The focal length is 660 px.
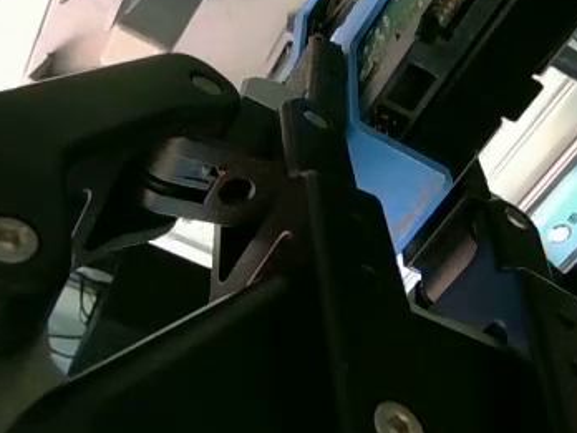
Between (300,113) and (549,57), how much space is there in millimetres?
52

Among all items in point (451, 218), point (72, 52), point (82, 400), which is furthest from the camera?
point (72, 52)

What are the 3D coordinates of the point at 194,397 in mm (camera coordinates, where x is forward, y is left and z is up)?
(70, 10, -18)

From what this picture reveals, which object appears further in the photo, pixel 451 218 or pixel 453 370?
pixel 451 218

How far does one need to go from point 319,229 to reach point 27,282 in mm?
37

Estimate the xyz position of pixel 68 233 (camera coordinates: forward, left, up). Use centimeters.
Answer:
(7.7, 2.5, -0.2)

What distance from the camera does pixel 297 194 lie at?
0.324 feet

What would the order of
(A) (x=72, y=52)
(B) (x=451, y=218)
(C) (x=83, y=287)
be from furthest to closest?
(C) (x=83, y=287) → (A) (x=72, y=52) → (B) (x=451, y=218)

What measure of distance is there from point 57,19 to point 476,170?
1.325ft

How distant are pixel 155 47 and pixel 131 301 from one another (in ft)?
3.413

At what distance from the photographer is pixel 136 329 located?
1283 mm

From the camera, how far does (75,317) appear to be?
5.224ft

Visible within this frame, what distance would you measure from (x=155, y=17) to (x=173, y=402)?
1.027 ft

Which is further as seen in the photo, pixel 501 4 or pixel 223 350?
pixel 501 4

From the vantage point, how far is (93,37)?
471mm

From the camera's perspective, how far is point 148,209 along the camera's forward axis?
4.38 inches

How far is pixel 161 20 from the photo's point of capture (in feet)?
1.154

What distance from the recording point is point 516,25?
0.123m

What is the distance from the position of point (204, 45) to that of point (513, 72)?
36.8 centimetres

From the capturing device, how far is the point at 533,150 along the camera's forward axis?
1.666ft

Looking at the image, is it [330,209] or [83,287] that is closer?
[330,209]

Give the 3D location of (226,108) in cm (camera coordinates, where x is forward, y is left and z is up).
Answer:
(11.3, 1.1, 1.9)

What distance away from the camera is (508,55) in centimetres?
12.6
